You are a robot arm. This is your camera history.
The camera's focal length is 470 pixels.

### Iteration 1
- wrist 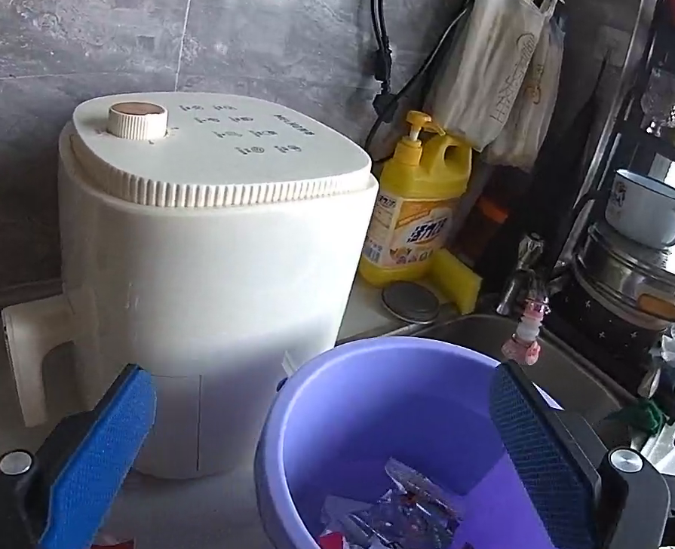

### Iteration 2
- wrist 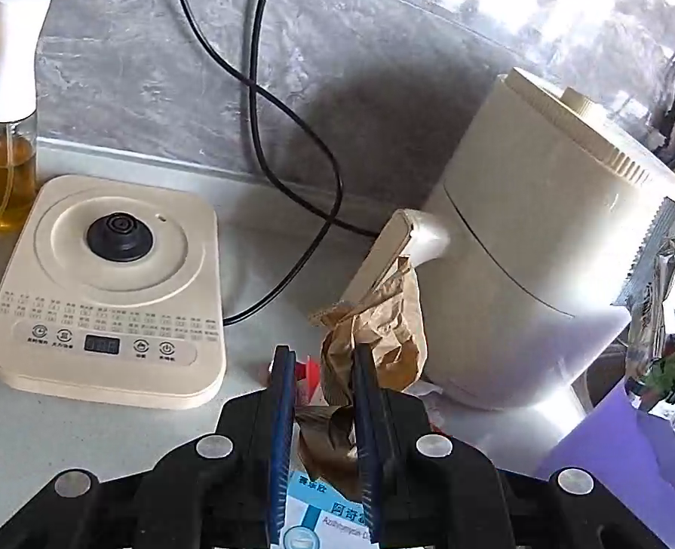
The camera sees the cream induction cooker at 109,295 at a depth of 12.1 inches.
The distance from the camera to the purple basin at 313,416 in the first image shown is 10.5 inches.
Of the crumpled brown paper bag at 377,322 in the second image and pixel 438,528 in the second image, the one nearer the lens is pixel 438,528 in the second image.
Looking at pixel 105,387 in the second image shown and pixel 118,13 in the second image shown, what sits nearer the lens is pixel 105,387 in the second image shown.
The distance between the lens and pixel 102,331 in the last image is 11.2 inches.
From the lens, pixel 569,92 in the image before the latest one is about 24.7 inches away.
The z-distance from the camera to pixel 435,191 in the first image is 23.2 inches.
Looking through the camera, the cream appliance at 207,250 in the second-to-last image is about 8.9 inches away.
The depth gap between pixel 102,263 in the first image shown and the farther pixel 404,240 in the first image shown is 15.1 inches.
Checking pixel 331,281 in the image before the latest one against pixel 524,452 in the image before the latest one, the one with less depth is pixel 524,452 in the image before the latest one.
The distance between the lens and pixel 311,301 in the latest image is 16.9 inches.
